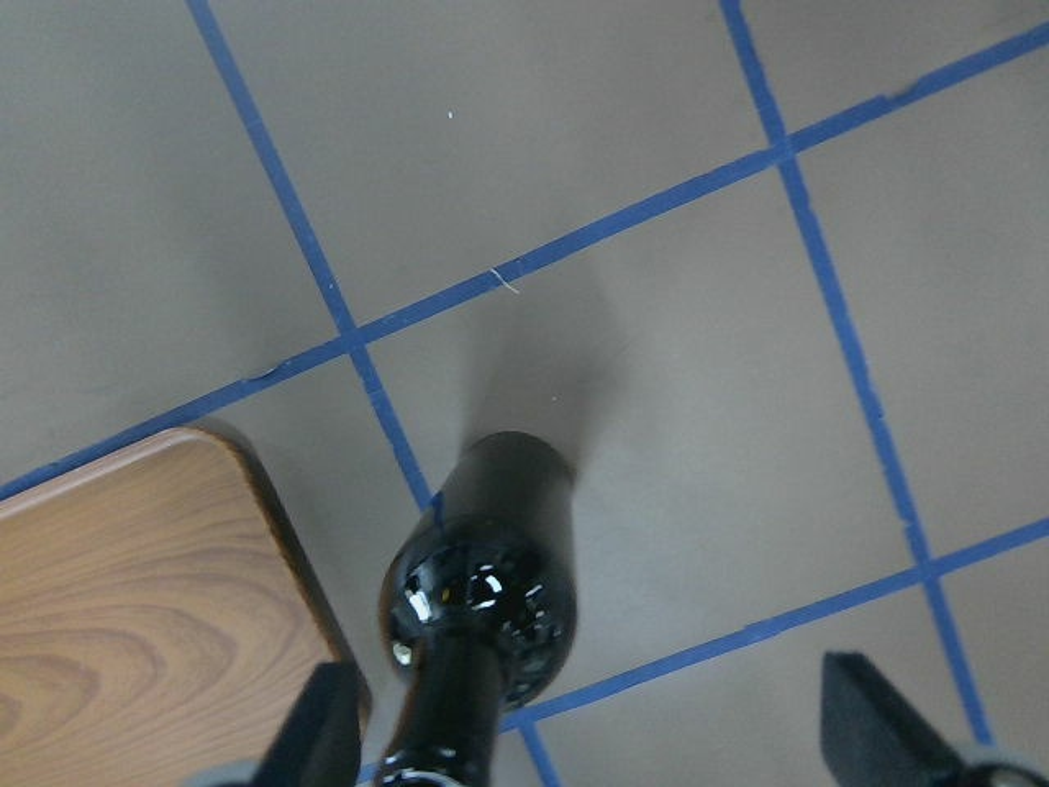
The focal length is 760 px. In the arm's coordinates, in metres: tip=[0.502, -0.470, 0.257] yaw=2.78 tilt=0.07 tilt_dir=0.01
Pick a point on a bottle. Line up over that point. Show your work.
Bottle: pixel (479, 591)
Where the gripper would land: (584, 444)
Offset right in the picture: about -0.035 m
Offset up in the picture: about -0.018 m
Picture right, in the arm's axes = (cos(yaw), sin(yaw)) = (cos(2.78), sin(2.78)) = (-0.935, 0.354)
Picture up, in the arm's axes = (-sin(yaw), cos(yaw)) = (-0.354, -0.935)
Move = offset right * picture right + offset up * picture up = -0.035 * (-0.935, 0.354) + (-0.018) * (-0.354, -0.935) = (0.039, 0.004) m
Goal = tip + move = (0.502, -0.470) + (0.039, 0.004) = (0.541, -0.466) m
Distance to move = sqrt(0.039^2 + 0.004^2) = 0.039 m
Lined up before moving (within 0.02 m)? 0.039 >= 0.02, so no
